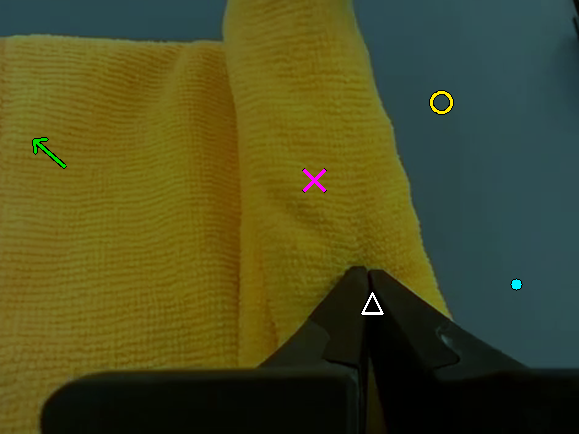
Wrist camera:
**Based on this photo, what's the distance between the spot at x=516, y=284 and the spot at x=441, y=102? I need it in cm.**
About 8.4 cm apart.

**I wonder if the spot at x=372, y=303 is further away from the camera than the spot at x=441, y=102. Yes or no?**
no

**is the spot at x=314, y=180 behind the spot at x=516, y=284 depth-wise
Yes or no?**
no

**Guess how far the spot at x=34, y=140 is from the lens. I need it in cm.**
About 12.6 cm from the camera.

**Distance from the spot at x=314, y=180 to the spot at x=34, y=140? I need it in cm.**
Somewhere around 8.6 cm.

